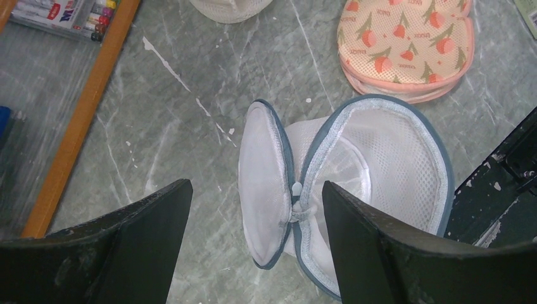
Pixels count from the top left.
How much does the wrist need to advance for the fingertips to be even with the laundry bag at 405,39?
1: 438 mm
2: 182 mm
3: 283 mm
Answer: 3
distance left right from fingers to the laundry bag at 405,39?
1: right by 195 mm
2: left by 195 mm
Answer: 1
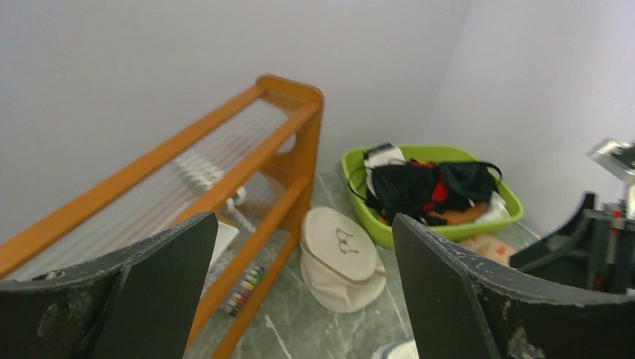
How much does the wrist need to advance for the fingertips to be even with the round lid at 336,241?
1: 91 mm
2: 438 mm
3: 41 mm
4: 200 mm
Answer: 4
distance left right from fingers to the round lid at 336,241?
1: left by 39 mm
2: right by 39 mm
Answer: 2
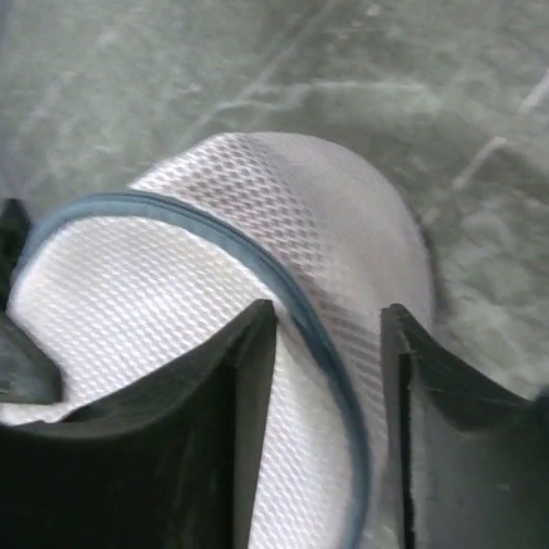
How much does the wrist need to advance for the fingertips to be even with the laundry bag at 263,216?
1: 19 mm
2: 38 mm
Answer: 2
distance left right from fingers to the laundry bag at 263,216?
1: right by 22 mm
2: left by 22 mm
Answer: 2
